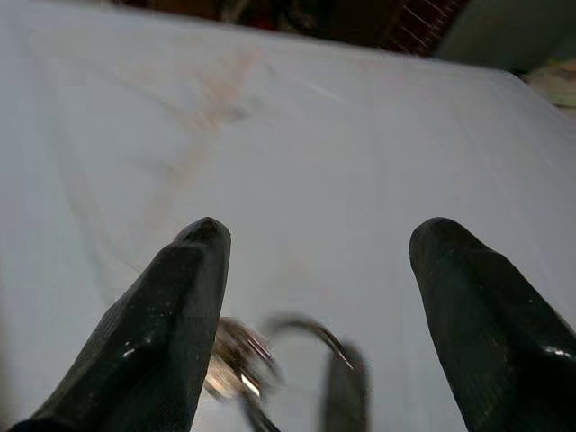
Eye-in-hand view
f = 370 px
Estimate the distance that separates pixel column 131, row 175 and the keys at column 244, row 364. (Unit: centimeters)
9.2
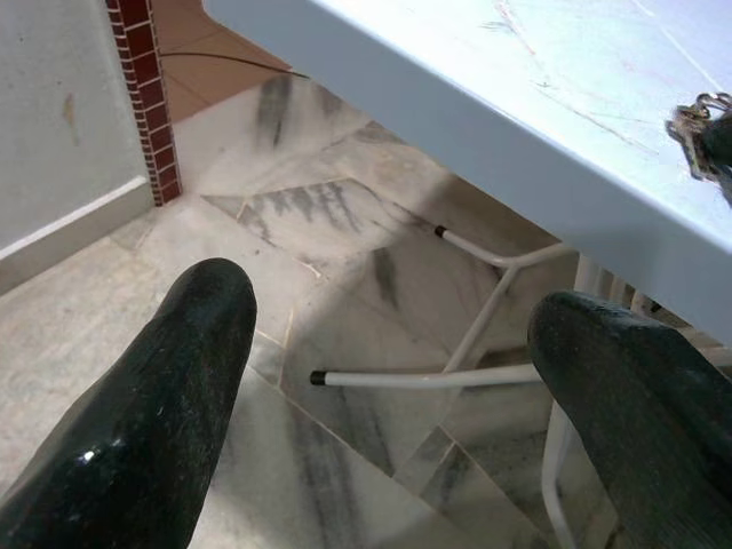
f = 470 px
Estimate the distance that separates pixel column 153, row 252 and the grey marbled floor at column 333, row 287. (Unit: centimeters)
36.6
